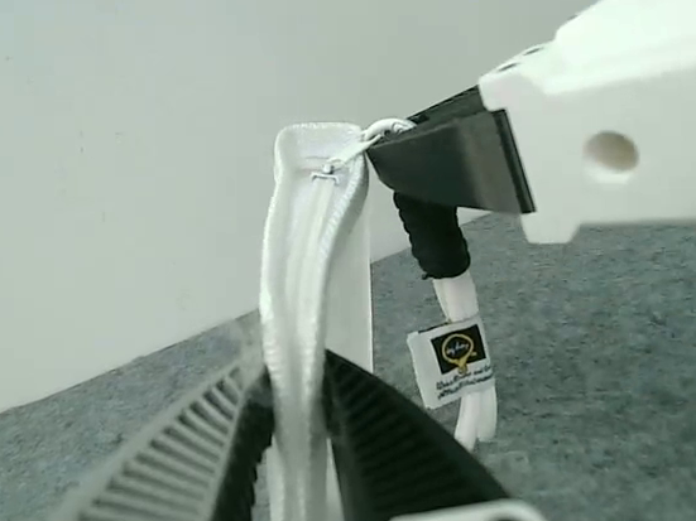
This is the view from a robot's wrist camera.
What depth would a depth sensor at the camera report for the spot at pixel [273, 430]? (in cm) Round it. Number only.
12
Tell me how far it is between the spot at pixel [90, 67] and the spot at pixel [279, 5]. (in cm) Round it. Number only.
15
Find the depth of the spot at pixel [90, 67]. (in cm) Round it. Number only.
43
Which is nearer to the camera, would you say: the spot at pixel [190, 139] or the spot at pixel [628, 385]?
spot at pixel [628, 385]
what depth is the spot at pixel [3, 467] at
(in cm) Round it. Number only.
41
